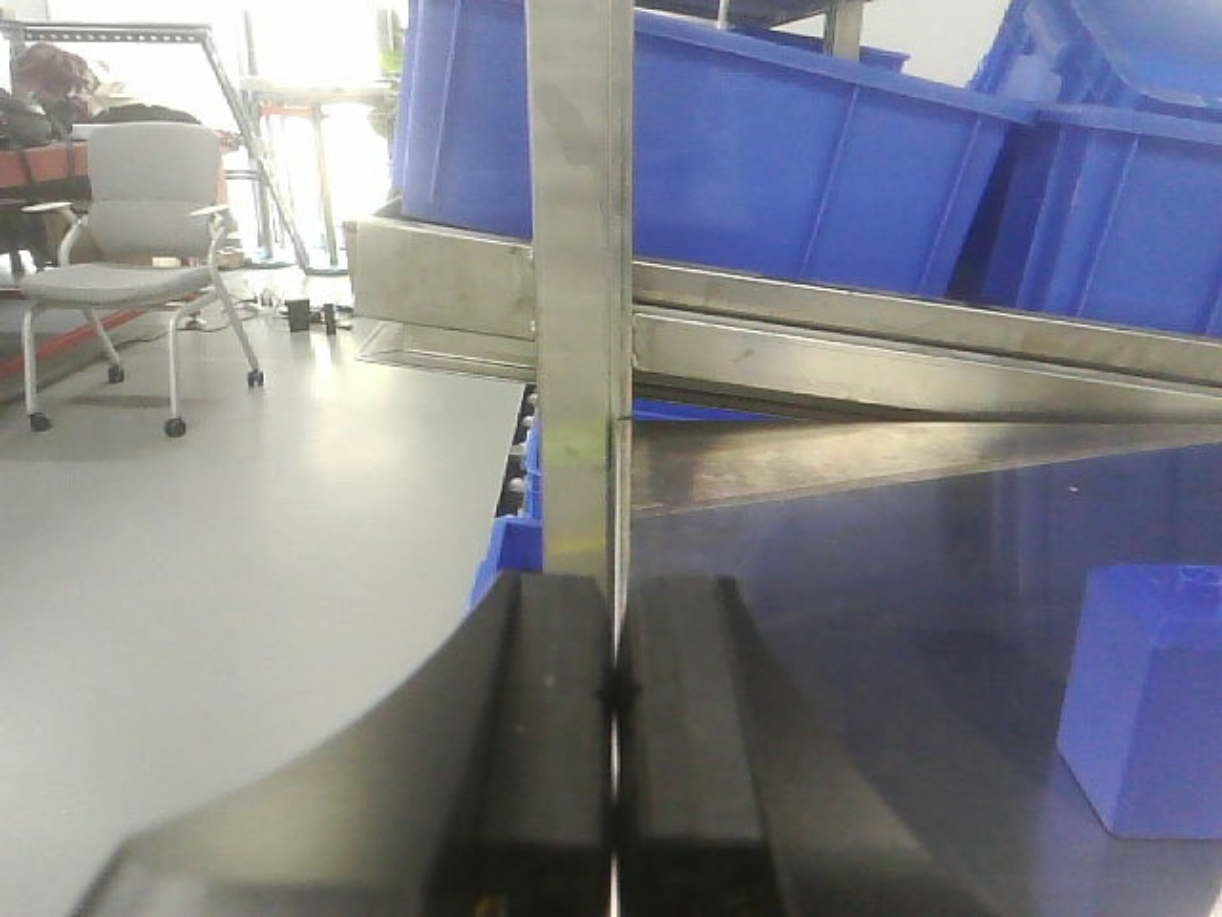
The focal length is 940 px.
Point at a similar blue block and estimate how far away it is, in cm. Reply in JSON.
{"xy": [1138, 740], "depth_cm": 27.3}
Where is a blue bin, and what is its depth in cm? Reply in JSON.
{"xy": [1110, 228], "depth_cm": 66.6}
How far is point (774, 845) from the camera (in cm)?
6.8
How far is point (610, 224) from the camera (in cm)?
58.0
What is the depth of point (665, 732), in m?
0.083
